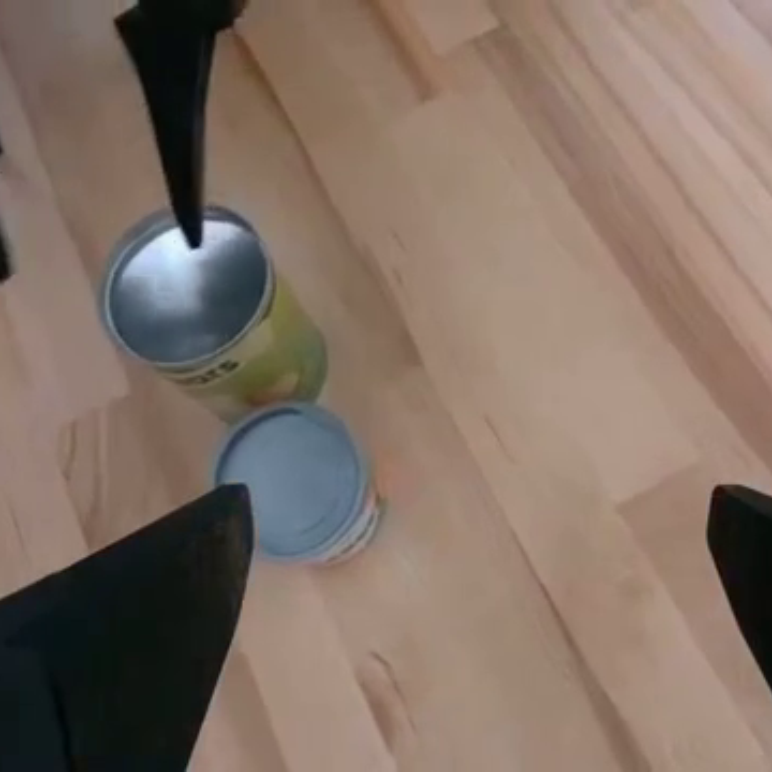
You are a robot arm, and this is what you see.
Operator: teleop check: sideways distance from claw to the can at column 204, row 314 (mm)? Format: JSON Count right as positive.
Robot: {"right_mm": -93}
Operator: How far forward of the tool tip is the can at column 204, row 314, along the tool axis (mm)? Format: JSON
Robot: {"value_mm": 157}
